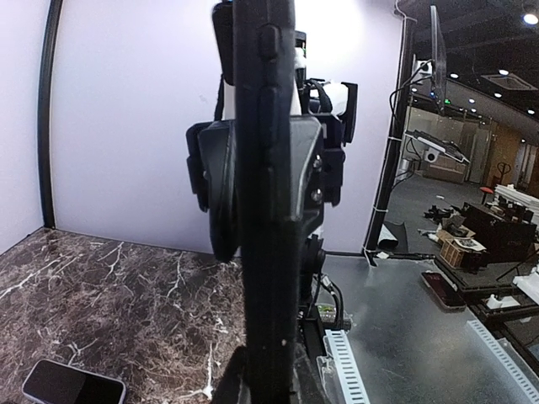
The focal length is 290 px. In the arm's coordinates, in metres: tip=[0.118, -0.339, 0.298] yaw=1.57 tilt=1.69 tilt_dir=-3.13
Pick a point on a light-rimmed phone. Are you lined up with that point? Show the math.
Light-rimmed phone: pixel (53, 382)
Spot straight below the gripper: below the image
Offset right in the image ≈ -0.268 m
Offset up in the image ≈ 0.117 m
Image right, in the arm's axes = (cos(yaw), sin(yaw)) = (cos(1.57), sin(1.57)) = (0.001, 1.000)
Image up, in the arm's axes = (-sin(yaw), cos(yaw)) = (-1.000, 0.001)
Move = offset right * image right + offset up * image up = -0.268 * (0.001, 1.000) + 0.117 * (-1.000, 0.001) = (-0.117, -0.268) m
New position = tip + move = (0.118, -0.339) + (-0.117, -0.268) = (0.001, -0.607) m
Distance to move = sqrt((-0.117)^2 + (-0.268)^2) = 0.292 m
Lined up (within 0.02 m)? 0.292 >= 0.02, so no
